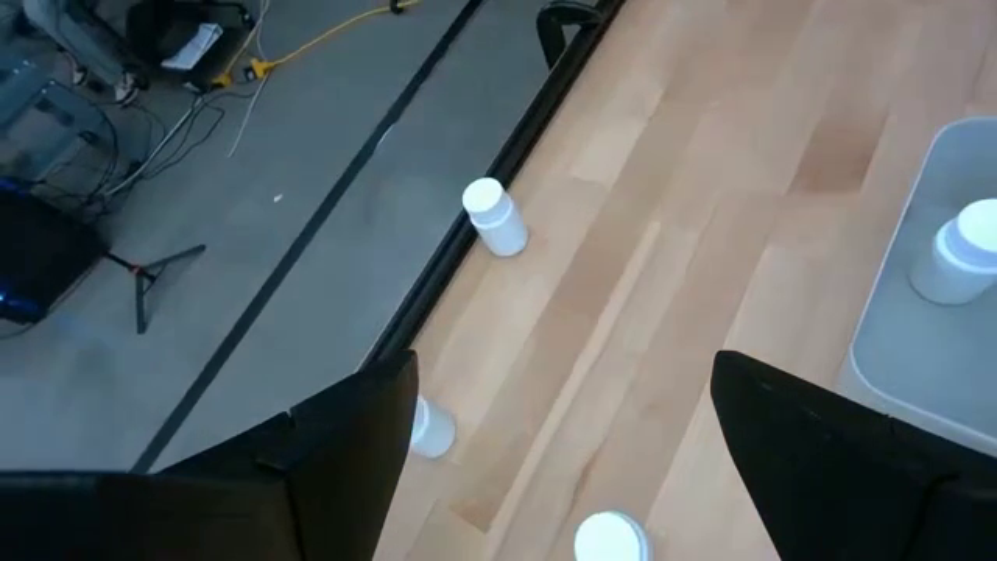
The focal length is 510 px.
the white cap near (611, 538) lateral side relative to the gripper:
right
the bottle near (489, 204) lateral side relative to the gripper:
left
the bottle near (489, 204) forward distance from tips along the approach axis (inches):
12.6
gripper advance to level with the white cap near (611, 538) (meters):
0.116
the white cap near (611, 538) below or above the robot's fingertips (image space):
below
